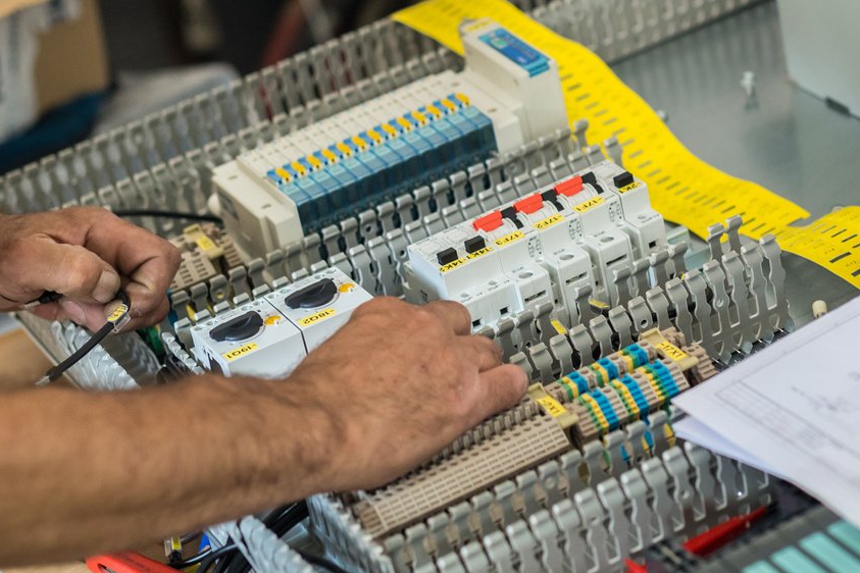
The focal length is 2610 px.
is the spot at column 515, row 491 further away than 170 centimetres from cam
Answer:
no
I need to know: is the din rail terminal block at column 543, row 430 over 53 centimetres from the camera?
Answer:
yes
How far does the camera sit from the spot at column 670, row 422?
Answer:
103.6 centimetres
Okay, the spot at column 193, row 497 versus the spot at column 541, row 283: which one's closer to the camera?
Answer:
the spot at column 193, row 497
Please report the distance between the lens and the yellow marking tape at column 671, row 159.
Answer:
125.6 centimetres
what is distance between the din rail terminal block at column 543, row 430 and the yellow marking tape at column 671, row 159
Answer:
25.4 centimetres
